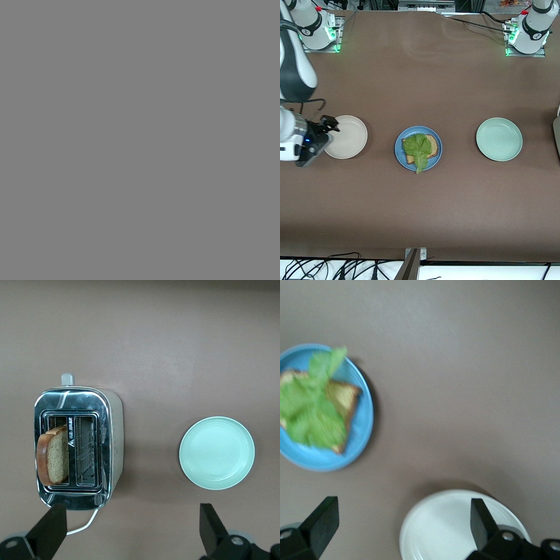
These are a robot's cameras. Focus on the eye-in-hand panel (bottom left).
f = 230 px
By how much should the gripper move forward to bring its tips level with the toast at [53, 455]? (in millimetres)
251
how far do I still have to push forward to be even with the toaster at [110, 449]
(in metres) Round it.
0.28
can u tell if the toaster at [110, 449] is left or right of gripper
left
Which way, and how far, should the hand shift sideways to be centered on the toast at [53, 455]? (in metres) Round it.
left by 0.17
